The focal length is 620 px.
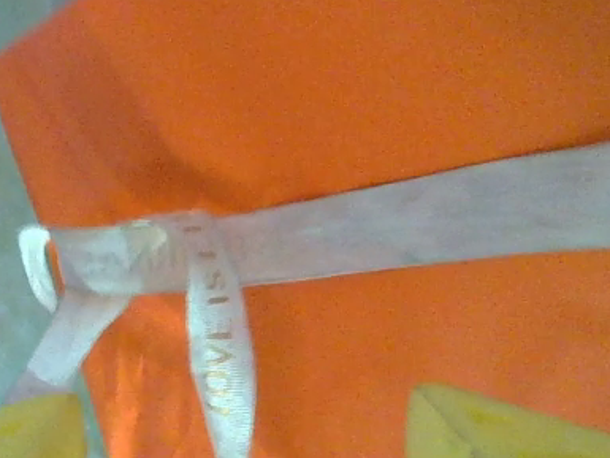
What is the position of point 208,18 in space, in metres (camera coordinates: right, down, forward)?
(-0.030, -0.066, 0.186)

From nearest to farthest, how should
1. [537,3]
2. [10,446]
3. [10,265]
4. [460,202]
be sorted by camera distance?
[10,446] → [537,3] → [460,202] → [10,265]

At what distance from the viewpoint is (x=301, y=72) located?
7.07 inches

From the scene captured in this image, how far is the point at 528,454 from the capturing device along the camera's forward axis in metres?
0.077

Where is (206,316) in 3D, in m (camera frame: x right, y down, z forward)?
(-0.032, 0.028, 0.203)

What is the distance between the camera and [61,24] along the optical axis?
21.7cm

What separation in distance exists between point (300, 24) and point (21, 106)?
0.144 metres

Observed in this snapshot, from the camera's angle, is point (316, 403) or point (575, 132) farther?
point (316, 403)

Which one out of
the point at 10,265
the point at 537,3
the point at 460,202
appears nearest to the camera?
the point at 537,3

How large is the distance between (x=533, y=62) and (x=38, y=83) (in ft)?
0.610

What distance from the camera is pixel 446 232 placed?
177 mm

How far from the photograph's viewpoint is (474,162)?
0.168 meters

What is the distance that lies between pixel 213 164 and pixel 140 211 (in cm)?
4.4

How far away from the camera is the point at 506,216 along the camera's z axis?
0.551 ft

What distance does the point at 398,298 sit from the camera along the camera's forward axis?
0.631 feet

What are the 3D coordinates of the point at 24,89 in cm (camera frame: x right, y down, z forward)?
(-11.8, -5.9, 24.5)

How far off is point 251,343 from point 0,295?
215 mm

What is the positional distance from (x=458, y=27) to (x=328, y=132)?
48mm

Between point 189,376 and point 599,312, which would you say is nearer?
point 599,312

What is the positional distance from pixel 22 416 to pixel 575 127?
5.31 inches

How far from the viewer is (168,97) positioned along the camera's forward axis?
0.679 ft

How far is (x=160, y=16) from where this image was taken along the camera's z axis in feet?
0.635

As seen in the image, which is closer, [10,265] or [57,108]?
[57,108]
